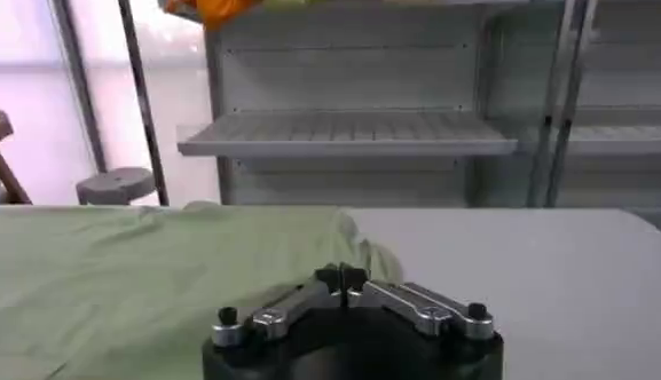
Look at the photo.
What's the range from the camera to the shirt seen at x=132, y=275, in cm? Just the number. 35.3
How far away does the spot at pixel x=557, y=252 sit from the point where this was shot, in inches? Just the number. 14.7
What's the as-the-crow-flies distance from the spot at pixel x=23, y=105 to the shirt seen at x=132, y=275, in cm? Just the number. 187.6
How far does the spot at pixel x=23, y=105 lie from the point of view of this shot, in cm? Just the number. 171.1
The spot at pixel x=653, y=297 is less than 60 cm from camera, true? Yes
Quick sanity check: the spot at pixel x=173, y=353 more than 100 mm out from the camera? Yes
